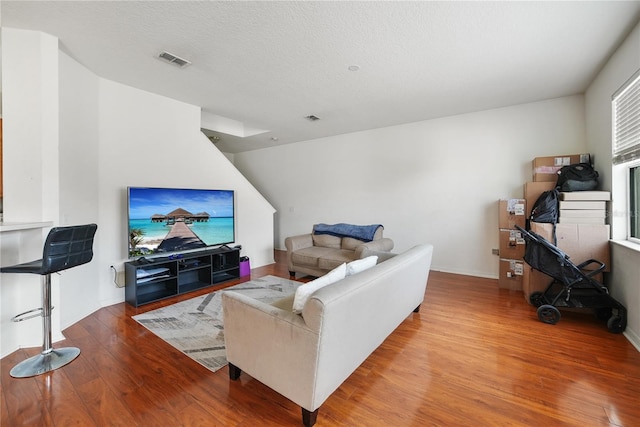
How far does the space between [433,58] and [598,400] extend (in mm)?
3020

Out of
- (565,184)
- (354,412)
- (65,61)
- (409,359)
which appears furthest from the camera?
(565,184)

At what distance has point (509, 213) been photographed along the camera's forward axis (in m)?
3.69

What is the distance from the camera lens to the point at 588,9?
199 centimetres

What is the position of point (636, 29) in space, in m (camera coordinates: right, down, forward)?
(2.66, -1.55, 2.19)

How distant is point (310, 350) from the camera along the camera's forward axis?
4.52 ft

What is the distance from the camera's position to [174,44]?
8.05 ft

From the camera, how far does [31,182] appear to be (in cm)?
233

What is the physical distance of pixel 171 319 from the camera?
9.22 ft

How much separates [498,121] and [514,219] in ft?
5.21

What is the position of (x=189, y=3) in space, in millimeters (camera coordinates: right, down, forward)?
(-980, -1576, 1952)

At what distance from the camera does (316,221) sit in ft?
20.5

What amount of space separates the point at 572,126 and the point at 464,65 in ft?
7.10

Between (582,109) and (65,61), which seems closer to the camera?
(65,61)

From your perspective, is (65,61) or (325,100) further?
(325,100)

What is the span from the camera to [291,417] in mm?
1545

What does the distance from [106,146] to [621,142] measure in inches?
224

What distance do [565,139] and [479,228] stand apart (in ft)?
5.43

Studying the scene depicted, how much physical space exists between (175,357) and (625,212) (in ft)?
14.7

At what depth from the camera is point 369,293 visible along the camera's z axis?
5.52 ft

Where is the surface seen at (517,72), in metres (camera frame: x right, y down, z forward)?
(2.24, -1.60, 2.95)

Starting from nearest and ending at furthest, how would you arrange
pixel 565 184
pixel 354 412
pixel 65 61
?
pixel 354 412 → pixel 65 61 → pixel 565 184

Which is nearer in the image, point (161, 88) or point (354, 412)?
point (354, 412)
